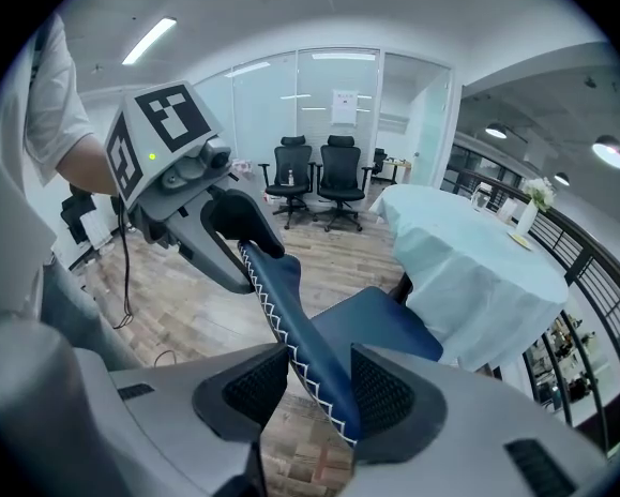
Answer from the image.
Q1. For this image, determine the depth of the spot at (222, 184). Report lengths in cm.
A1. 15 cm

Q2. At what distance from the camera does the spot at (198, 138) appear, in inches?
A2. 4 in

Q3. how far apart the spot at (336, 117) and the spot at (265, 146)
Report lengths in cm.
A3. 112 cm

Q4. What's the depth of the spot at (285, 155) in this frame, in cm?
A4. 206 cm

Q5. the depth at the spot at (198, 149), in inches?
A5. 5 in

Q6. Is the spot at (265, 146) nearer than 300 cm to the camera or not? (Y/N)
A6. Y

